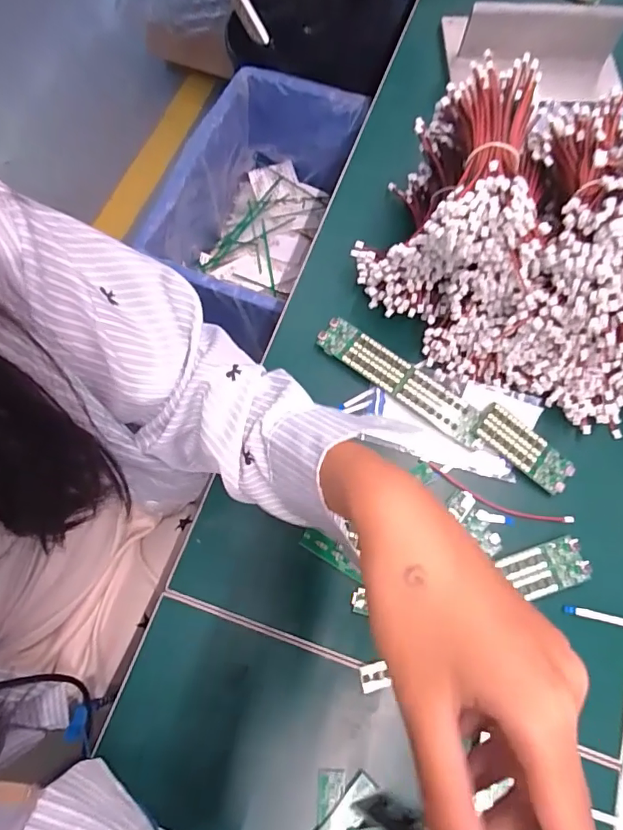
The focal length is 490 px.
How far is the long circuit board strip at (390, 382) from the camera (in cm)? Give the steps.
Endpoints: (320, 332), (476, 439)
True size ~ 16.7 cm
Size in pixels = sqrt((476 - 320)**2 + (439 - 332)**2) = 189 px
Distance = focal length * true size / size in pixels = 490 * 16.7 / 189 = 43.3 cm
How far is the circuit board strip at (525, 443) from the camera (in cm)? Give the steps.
Endpoints: (479, 414), (566, 483)
True size ~ 9.3 cm
Size in pixels = sqrt((566 - 479)**2 + (483 - 414)**2) = 111 px
Distance = focal length * true size / size in pixels = 490 * 9.3 / 111 = 41.1 cm
